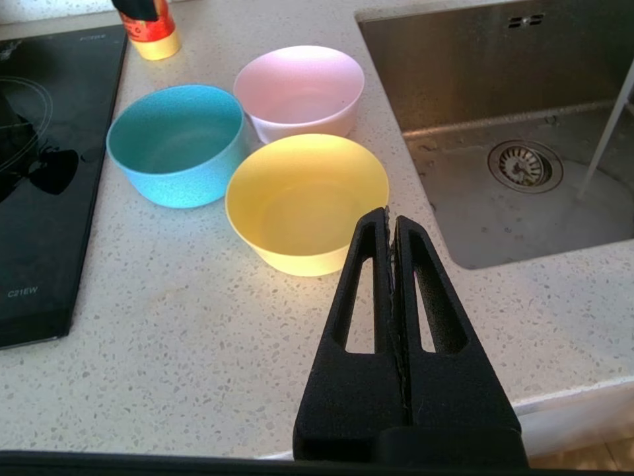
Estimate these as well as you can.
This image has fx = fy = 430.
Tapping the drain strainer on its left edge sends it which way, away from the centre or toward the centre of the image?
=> Away from the centre.
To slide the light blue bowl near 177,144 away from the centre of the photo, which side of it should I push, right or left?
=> Right.
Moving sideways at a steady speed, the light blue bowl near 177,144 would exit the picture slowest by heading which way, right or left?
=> Right.
